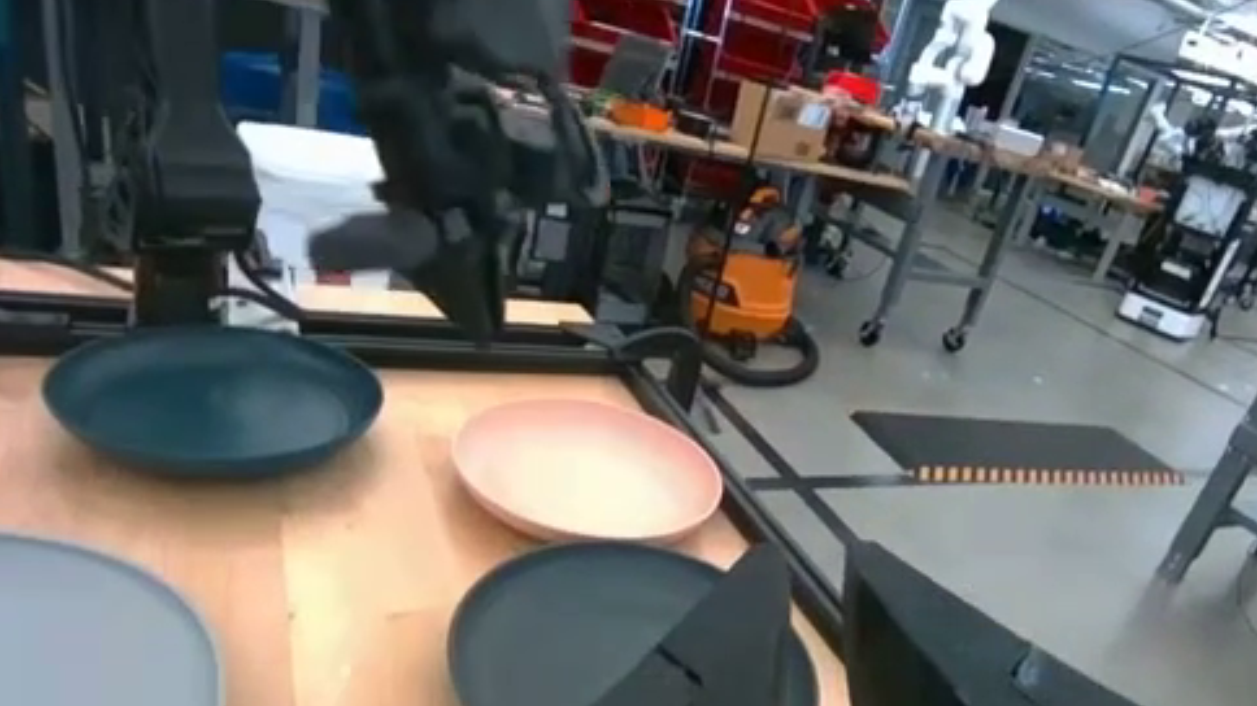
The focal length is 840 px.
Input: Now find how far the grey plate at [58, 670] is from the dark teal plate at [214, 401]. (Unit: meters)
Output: Around 0.249 m.
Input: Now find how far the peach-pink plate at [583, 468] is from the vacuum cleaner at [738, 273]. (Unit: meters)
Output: Around 2.618 m.
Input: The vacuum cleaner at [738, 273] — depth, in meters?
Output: Around 3.166 m.
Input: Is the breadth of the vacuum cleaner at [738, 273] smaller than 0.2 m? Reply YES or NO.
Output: NO.
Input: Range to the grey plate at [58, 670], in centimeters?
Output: Around 35.5 cm.
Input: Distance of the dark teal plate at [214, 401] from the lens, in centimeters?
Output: Around 56.3 cm.
